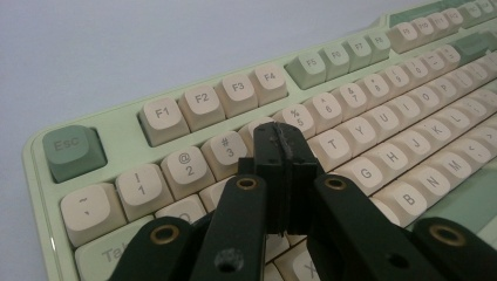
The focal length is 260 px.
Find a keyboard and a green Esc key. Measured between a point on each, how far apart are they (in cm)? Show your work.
Keyboard: at (386, 93), depth ≈ 14.3 cm
Green Esc key: at (75, 153), depth ≈ 9.6 cm
Difference across the image ≈ 14.7 cm
Depth difference = 14.3 - 9.6 = 4.7 cm
Straight-line distance = √(difference across the image² + depth difference²) = √(14.7² + 4.7²) = 15.4 cm
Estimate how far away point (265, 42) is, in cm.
20.9
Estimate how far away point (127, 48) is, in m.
0.183
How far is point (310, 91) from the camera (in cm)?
14.2
